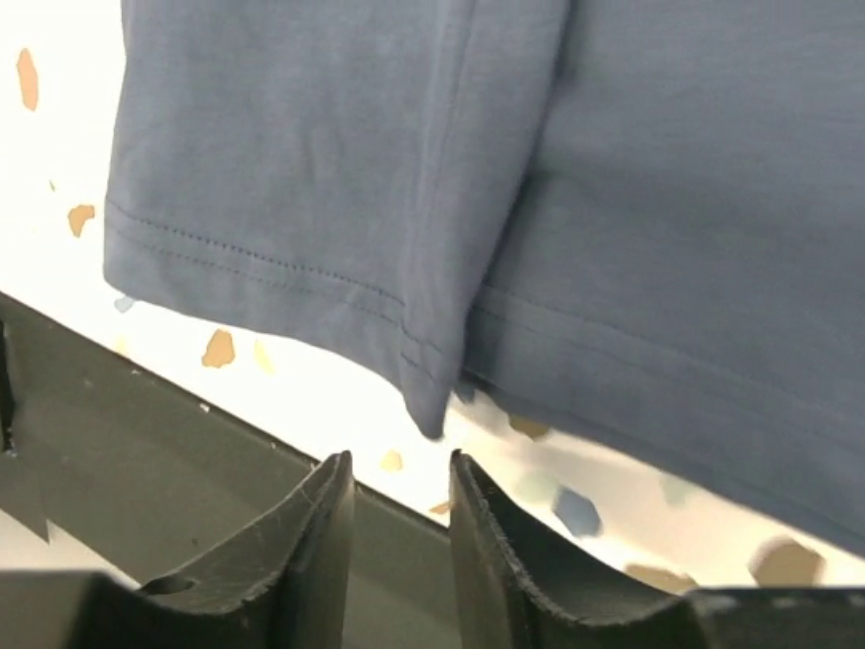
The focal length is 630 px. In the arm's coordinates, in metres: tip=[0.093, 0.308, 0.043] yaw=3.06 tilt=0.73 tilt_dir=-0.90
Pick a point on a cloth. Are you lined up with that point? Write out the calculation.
Cloth: at (654, 188)
Where the gripper would land if it went straight down: (460, 423)
Error right in the picture ≈ 0.044 m
Error up in the picture ≈ 0.064 m
Picture right, in the arm's axes = (cos(yaw), sin(yaw)) = (cos(3.06), sin(3.06)) = (-0.997, 0.082)
Picture up, in the arm's axes = (-sin(yaw), cos(yaw)) = (-0.082, -0.997)
Move = error right × picture right + error up × picture up = 0.044 × (-0.997, 0.082) + 0.064 × (-0.082, -0.997) = (-0.049, -0.060) m
New position = tip + move = (0.093, 0.308) + (-0.049, -0.060) = (0.044, 0.248) m
Length of the move = √((-0.049)² + (-0.060)²) = 0.077 m
Lined up (within 0.02 m)? 0.077 ≥ 0.02, so no
